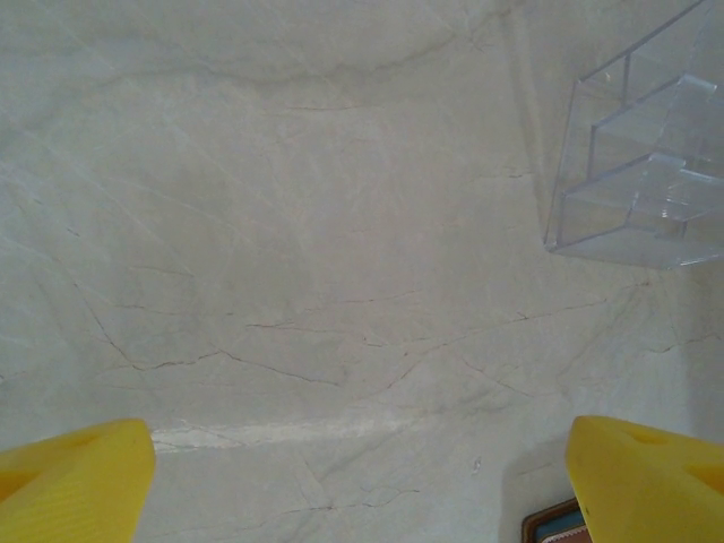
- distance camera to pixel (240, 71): 7.2 inches
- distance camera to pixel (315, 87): 7.6 inches
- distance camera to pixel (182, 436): 7.8 inches
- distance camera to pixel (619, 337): 11.1 inches
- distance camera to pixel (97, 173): 6.7 inches
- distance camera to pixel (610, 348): 11.0 inches
